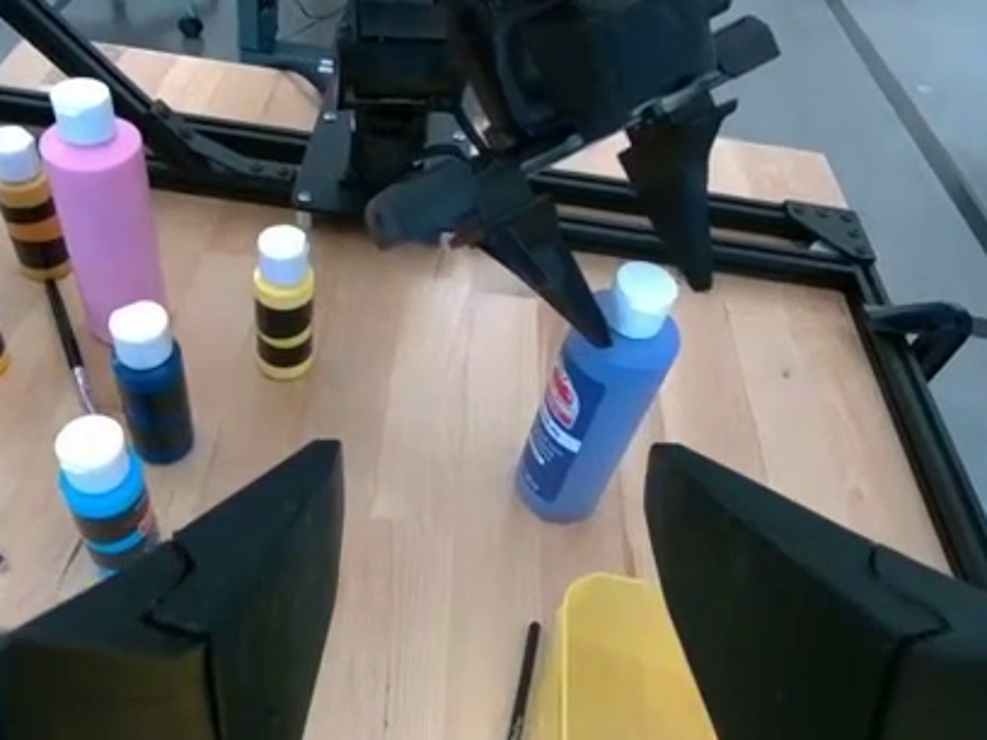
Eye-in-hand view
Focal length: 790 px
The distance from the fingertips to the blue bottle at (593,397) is 25.7 cm.
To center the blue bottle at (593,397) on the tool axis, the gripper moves 6.4 cm to the right and 9.4 cm down.
